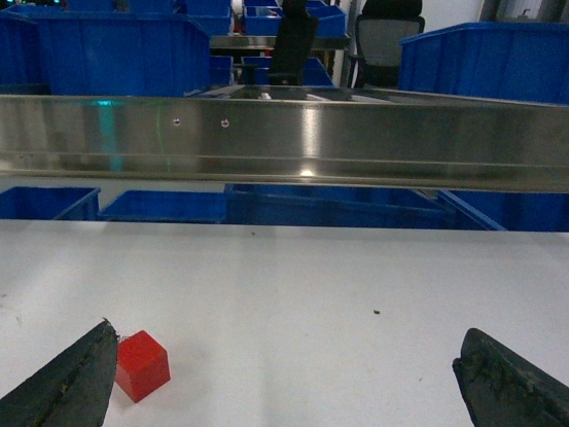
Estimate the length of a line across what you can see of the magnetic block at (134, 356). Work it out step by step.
Actual size ≈ 4.9 cm
Opposite edges: (122, 339), (156, 388)
Apparent size = √((156 - 122)² + (388 - 339)²) = 60 px
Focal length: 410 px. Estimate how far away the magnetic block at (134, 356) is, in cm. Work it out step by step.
Distance = focal length · actual size / apparent size = 410 · 4.9 / 60 = 33.5 cm
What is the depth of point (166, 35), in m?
0.913
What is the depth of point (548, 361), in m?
0.378
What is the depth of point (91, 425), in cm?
8.7
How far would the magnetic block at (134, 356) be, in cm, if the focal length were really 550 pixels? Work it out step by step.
Distance = focal length · actual size / apparent size = 550 · 4.9 / 60 = 44.9 cm
